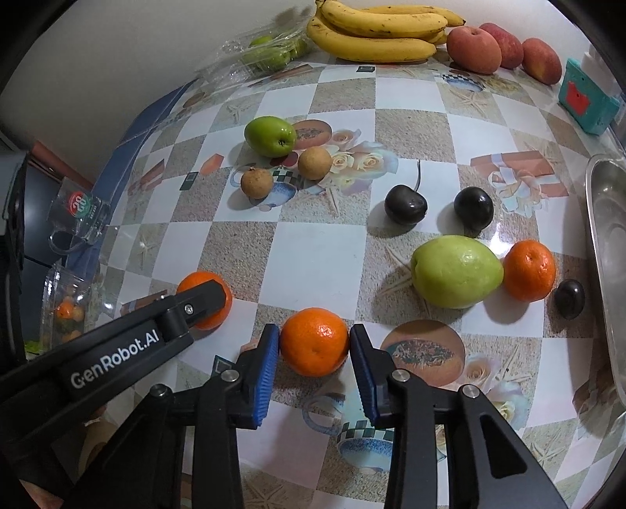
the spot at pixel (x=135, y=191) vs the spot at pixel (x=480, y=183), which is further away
Farther: the spot at pixel (x=135, y=191)

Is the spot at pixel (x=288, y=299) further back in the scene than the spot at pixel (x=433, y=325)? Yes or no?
Yes.

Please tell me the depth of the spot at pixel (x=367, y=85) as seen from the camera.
19.2 cm, roughly.

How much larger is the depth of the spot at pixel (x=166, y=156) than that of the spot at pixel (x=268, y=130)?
Estimated 9.5 cm.

